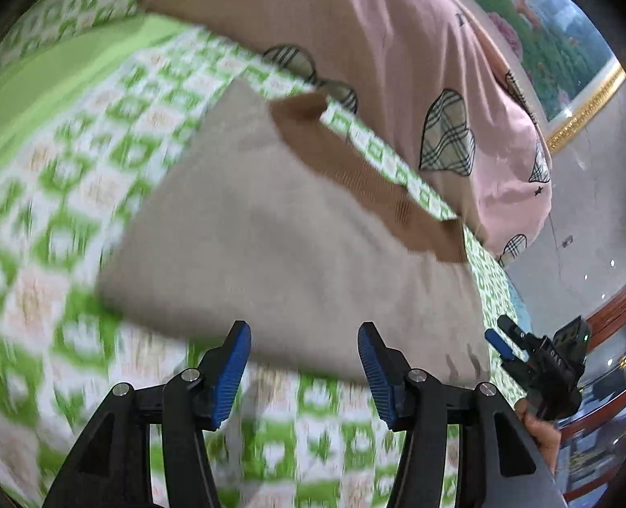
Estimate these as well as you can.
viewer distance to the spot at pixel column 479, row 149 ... 47.7 cm
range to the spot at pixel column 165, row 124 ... 18.7 cm
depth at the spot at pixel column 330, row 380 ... 17.4 cm
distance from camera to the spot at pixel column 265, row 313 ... 15.6 cm
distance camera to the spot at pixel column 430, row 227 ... 37.8 cm
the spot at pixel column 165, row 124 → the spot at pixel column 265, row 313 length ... 20.0 cm
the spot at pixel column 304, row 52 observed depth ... 33.5 cm
